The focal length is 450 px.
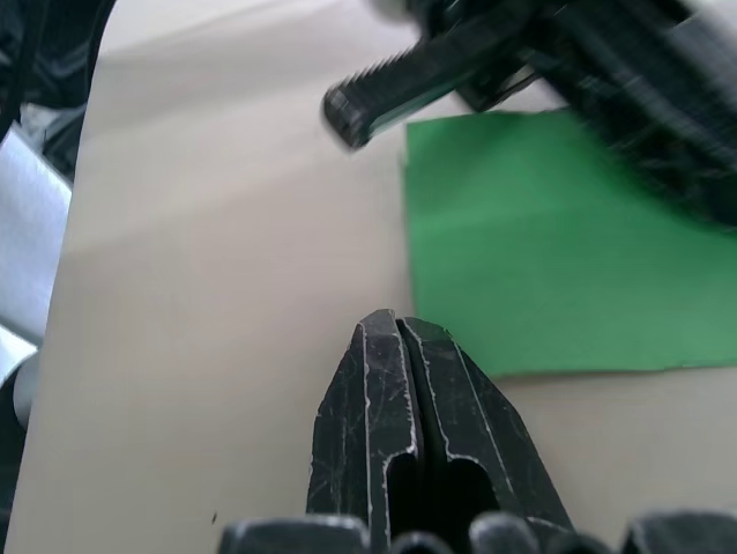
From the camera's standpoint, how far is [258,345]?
0.115 m

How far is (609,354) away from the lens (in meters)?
0.093

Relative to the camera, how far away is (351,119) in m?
0.093

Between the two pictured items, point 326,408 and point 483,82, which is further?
point 483,82

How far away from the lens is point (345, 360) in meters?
0.077

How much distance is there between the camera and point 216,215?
0.146 meters

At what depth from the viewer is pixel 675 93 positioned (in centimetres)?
9.4

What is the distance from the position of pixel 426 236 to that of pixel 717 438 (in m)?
0.073

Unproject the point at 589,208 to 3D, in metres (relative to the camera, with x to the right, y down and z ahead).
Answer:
(0.055, -0.017, 0.111)

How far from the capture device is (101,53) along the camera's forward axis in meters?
0.233

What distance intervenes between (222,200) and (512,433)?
0.120 metres

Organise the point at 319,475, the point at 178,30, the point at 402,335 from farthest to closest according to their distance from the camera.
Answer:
the point at 178,30, the point at 402,335, the point at 319,475

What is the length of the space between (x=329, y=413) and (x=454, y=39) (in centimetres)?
8.6

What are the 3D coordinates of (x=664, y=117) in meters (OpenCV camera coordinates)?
(0.063, -0.034, 0.094)

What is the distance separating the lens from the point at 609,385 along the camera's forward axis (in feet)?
0.299

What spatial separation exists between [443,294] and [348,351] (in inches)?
1.39

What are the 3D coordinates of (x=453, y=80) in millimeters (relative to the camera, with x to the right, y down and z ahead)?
(19, -45, 103)

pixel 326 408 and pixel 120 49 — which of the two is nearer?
pixel 326 408

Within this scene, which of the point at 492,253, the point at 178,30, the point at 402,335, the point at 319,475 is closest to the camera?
the point at 319,475

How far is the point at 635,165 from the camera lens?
0.106 m
